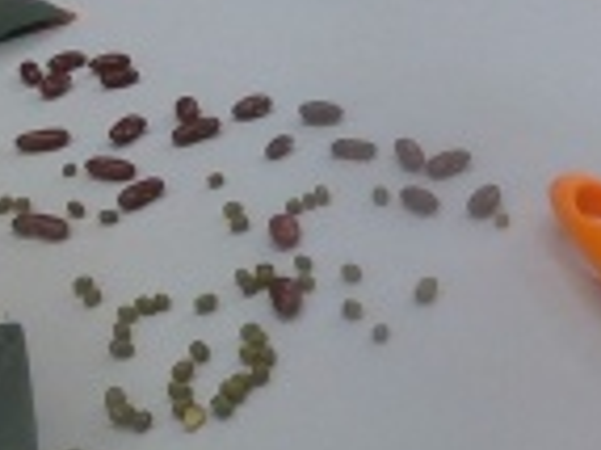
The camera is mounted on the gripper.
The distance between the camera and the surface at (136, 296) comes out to 23.6 cm.
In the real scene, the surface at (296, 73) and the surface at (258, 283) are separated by 14.5 cm, point to point.
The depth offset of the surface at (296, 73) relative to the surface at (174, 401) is 16.0 cm.
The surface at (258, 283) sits 23.5 cm from the camera.
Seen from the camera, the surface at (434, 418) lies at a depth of 19.2 cm.
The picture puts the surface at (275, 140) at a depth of 30.2 cm.
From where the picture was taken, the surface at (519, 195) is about 27.4 cm away.
